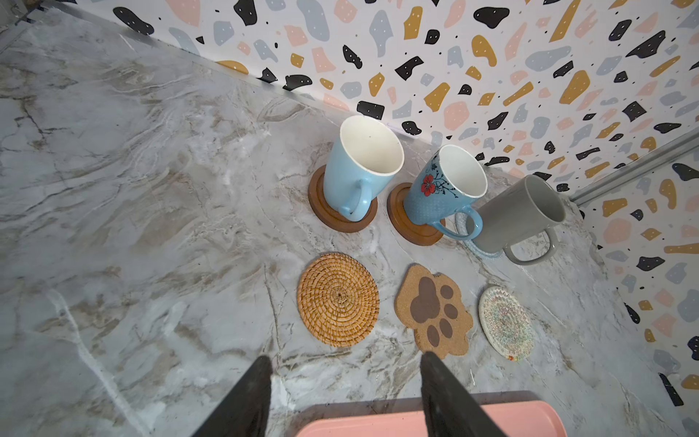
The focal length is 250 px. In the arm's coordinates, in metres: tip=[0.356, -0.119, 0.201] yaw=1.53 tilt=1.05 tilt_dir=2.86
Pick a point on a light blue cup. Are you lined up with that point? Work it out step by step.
Light blue cup: pixel (367, 157)
Where the gripper would land if lowered vertically: (274, 376)
Offset right in the picture: about 0.076 m
Offset up in the picture: about 0.234 m
Picture right, in the arm's axes = (cos(yaw), sin(yaw)) = (cos(1.53), sin(1.53)) = (0.041, 0.999)
Picture up, in the arm's axes = (-sin(yaw), cos(yaw)) = (-0.999, 0.041)
Move = offset right * picture right + offset up * picture up = 0.076 * (0.041, 0.999) + 0.234 * (-0.999, 0.041) = (-0.231, 0.086) m
Goal = tip + move = (0.356, -0.119) + (-0.231, 0.086) = (0.125, -0.033) m
Length of the move = sqrt((-0.231)^2 + 0.086^2) = 0.246 m
Lined up (within 0.02 m)? 0.246 >= 0.02, so no
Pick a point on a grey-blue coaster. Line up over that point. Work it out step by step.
Grey-blue coaster: pixel (481, 255)
Where the gripper would land if lowered vertically: (274, 376)
Offset right in the picture: about 0.329 m
Offset up in the picture: about 0.173 m
Picture right, in the arm's axes = (cos(yaw), sin(yaw)) = (cos(1.53), sin(1.53)) = (0.041, 0.999)
Picture up, in the arm's axes = (-sin(yaw), cos(yaw)) = (-0.999, 0.041)
Move = offset right * picture right + offset up * picture up = 0.329 * (0.041, 0.999) + 0.173 * (-0.999, 0.041) = (-0.159, 0.336) m
Goal = tip + move = (0.356, -0.119) + (-0.159, 0.336) = (0.197, 0.217) m
Length of the move = sqrt((-0.159)^2 + 0.336^2) = 0.372 m
Lined up to begin with (within 0.02 m)? 0.372 >= 0.02, so no
